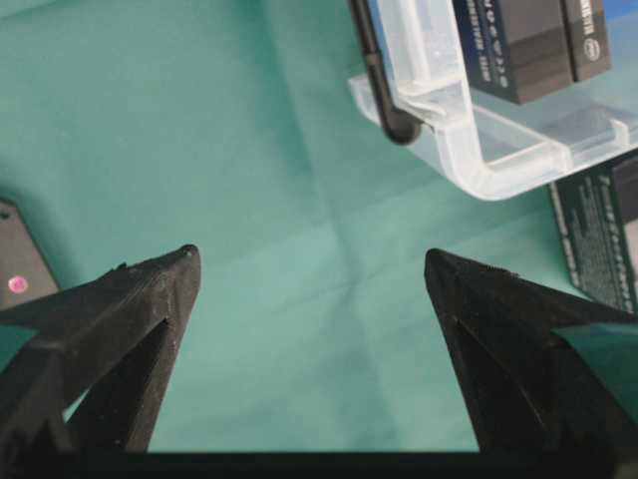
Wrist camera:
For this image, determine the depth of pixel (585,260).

Estimated at 48.0 centimetres.

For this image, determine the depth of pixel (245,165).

Estimated at 42.0 centimetres.

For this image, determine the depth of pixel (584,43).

Estimated at 31.9 centimetres.

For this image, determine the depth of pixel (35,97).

Estimated at 37.2 centimetres.

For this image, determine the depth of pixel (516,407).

Estimated at 12.7 centimetres.

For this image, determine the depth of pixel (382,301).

Estimated at 48.8 centimetres.

